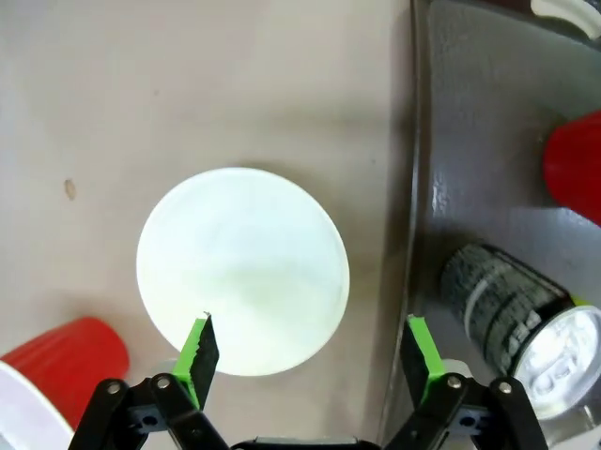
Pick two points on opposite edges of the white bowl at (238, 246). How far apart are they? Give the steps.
Actual span ≈ 11.1 cm
Edge pixels: (147, 220), (339, 320)
Apparent span = √((339 − 147)² + (320 − 220)²) = 216 px
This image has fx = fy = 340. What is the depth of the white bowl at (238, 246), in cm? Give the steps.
Distance from the camera = focal length × actual span ÷ apparent span = 340 × 11.1 ÷ 216 = 17.5 cm
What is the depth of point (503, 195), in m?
0.200
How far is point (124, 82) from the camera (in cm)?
19.3
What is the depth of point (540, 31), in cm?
17.5
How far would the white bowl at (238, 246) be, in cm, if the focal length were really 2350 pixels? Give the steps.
Distance from the camera = focal length × actual span ÷ apparent span = 2350 × 11.1 ÷ 216 = 120.8 cm
